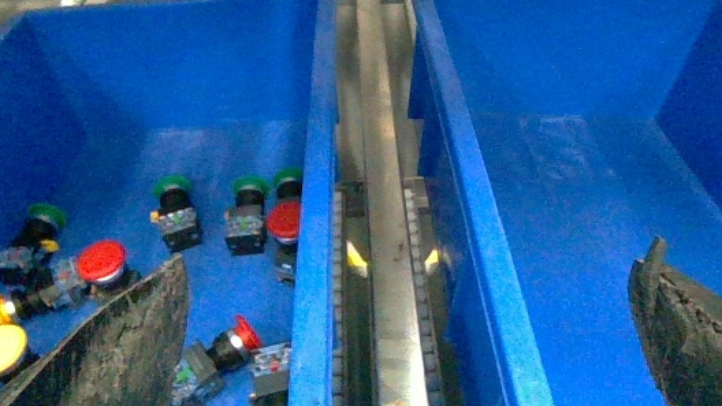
how far do I still have to push forward to be even with the red button at (103, 259)
(Unit: inches)

11.5 inches

Where's the red button at (103, 259) relative to the claw, left or right?

left

